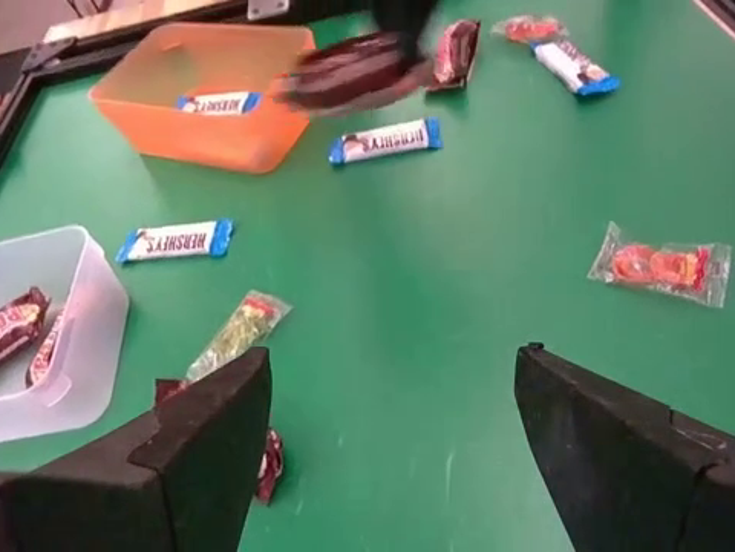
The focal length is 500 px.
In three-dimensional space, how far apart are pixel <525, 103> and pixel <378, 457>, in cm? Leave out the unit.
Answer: 31.5
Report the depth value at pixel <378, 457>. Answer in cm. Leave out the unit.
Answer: 27.3
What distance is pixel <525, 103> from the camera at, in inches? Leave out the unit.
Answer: 16.7
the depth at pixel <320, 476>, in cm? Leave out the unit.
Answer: 27.2
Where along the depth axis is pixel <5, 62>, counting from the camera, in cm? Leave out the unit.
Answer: 262.6
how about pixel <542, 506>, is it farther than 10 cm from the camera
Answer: yes
